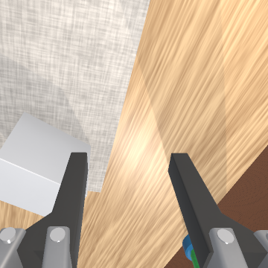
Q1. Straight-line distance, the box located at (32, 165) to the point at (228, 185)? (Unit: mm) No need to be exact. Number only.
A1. 307

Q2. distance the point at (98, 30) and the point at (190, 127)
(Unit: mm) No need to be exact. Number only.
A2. 169

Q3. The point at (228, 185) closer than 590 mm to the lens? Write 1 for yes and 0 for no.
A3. 1

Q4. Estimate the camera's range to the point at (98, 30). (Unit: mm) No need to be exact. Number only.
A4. 229

